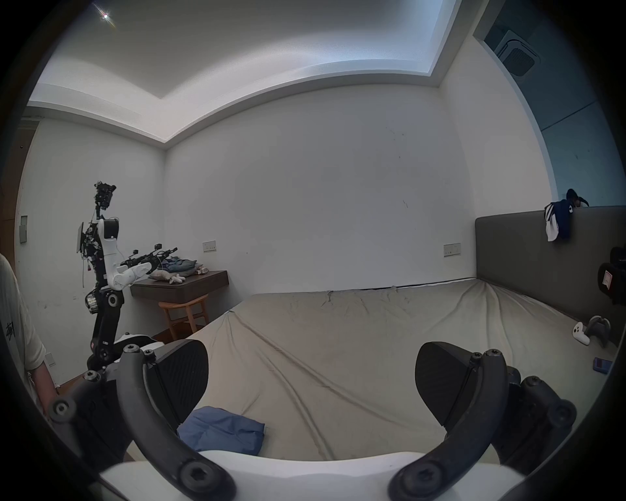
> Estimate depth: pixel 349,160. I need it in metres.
1.35
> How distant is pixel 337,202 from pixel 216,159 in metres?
1.30
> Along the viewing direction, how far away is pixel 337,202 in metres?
1.40
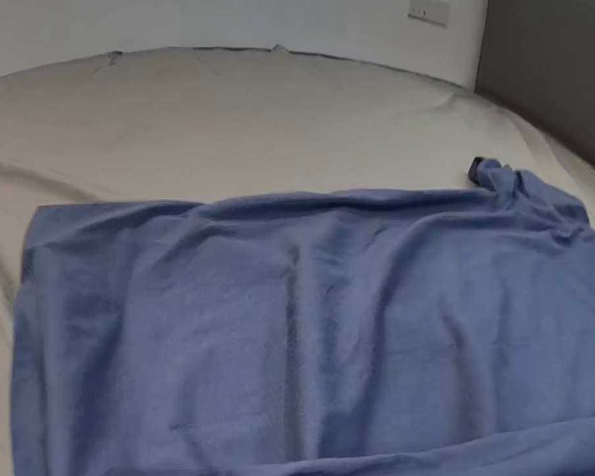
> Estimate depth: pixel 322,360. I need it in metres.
0.18
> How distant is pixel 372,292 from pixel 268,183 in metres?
0.15
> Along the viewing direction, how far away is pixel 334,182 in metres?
0.37
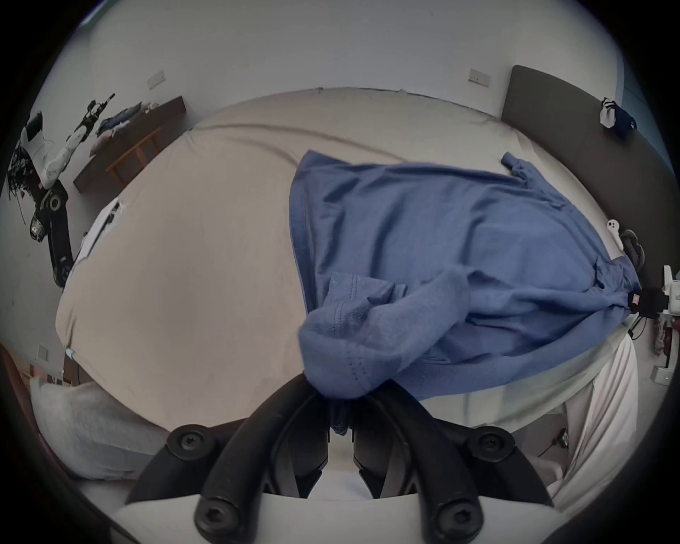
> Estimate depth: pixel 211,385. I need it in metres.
0.13
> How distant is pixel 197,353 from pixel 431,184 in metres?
0.33
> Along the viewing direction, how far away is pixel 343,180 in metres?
0.25
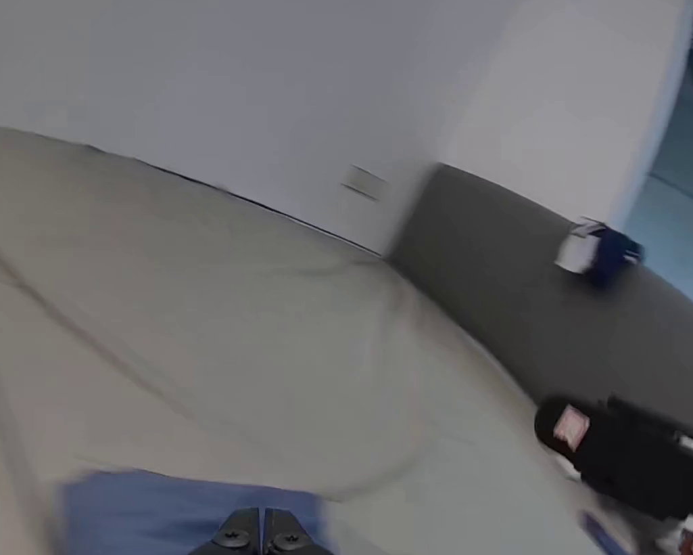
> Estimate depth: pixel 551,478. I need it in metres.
0.68
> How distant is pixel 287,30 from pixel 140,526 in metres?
1.49
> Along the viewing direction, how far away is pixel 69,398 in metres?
0.27
